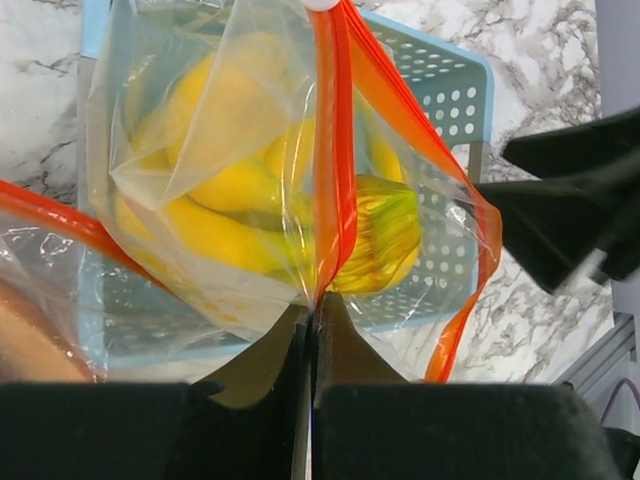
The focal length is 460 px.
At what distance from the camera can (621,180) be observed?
197 mm

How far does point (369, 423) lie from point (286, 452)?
0.039 meters

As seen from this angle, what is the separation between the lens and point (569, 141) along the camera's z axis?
10.96 inches

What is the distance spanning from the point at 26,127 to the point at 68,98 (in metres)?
0.029

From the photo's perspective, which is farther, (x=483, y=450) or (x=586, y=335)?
(x=586, y=335)

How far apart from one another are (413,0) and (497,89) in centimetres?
14.8

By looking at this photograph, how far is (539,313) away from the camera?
595mm

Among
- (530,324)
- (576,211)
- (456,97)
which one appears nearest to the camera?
(576,211)

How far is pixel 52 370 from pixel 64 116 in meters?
0.147

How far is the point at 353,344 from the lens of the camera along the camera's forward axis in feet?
0.321

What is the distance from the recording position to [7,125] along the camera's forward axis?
0.263 m

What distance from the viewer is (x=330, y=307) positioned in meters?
0.126

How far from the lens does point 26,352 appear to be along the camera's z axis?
22.7 centimetres

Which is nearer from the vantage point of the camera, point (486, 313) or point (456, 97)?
point (456, 97)

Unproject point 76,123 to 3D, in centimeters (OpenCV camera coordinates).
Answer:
(-14.6, -7.0, 28.1)

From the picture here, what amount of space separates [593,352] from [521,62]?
462 millimetres

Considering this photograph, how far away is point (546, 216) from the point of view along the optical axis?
0.769ft

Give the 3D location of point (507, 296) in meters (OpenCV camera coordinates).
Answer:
(0.229, 0.069, 0.549)

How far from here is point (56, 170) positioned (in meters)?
0.277

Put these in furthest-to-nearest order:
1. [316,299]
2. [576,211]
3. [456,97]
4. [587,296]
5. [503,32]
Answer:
[587,296] > [503,32] > [456,97] > [576,211] > [316,299]

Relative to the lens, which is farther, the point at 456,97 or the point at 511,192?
the point at 456,97

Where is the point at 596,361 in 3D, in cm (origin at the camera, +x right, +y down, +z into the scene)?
(43.4, 19.0, 69.6)

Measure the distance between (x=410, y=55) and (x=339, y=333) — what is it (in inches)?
11.97
